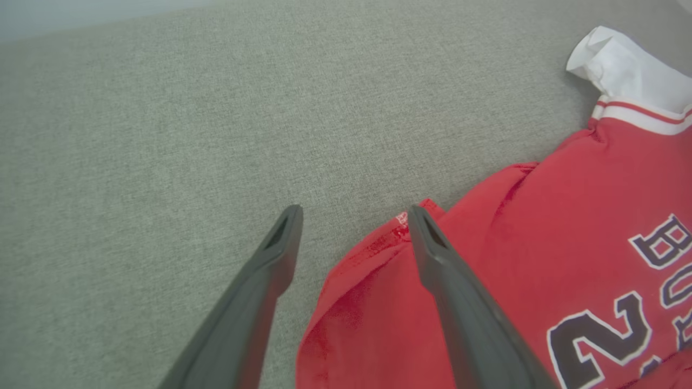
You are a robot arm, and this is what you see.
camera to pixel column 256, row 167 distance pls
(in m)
Depth: 0.159 m.

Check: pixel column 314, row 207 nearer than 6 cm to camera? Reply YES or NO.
NO

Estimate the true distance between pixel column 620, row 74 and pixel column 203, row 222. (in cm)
It comes to 32.5 cm.

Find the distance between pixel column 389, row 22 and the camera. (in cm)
22.7 cm from the camera.

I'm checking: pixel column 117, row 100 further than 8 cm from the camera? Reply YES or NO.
YES

